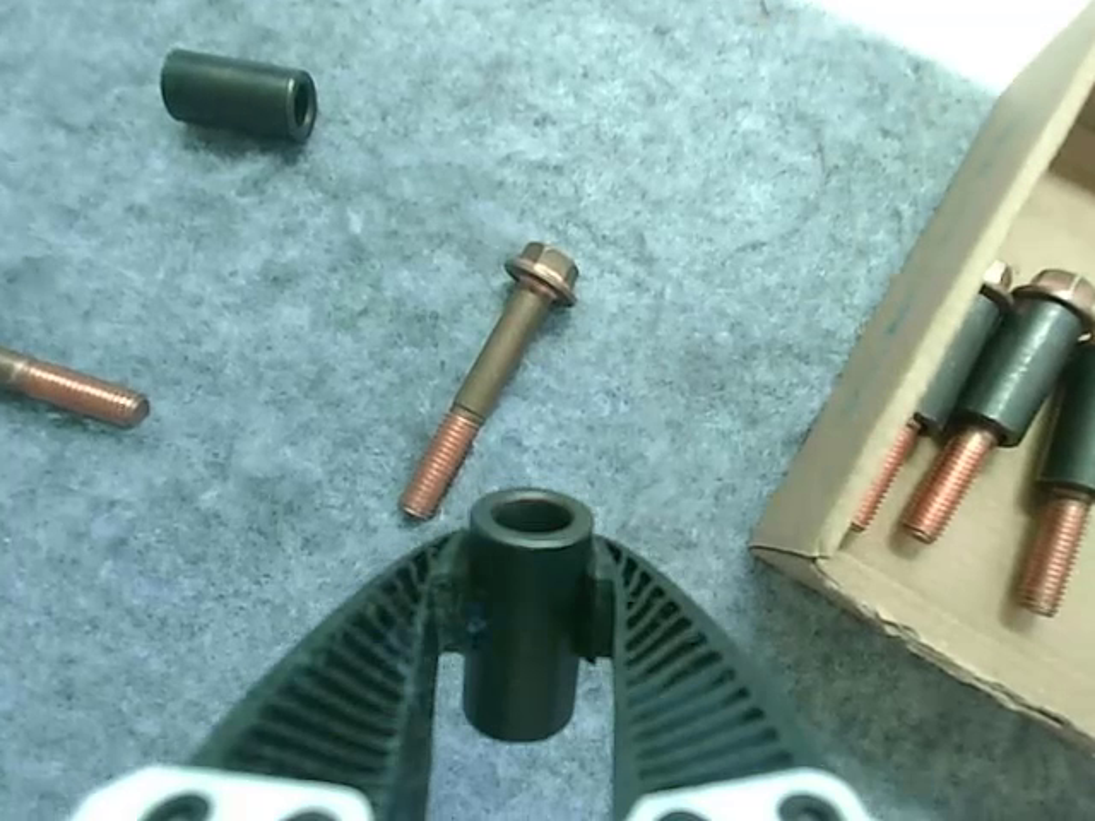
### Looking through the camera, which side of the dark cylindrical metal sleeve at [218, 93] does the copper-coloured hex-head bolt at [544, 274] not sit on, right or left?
left

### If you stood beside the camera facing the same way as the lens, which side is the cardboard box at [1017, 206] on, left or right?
right

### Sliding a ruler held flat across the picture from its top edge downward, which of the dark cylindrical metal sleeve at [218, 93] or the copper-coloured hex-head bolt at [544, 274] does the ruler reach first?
the dark cylindrical metal sleeve

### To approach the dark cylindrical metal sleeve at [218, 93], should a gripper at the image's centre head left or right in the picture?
left

